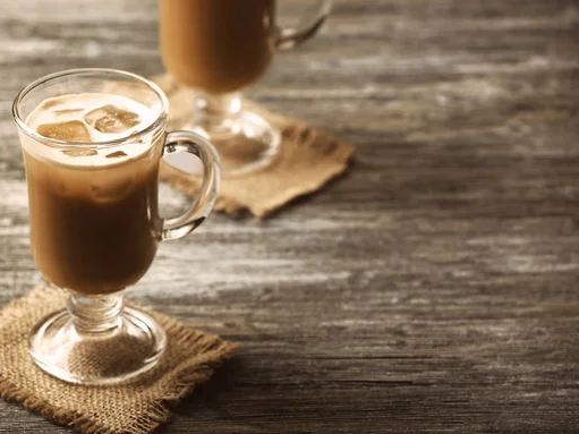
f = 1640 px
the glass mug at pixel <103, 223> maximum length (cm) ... 15.5
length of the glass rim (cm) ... 7.5
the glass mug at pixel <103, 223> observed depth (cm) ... 80.2
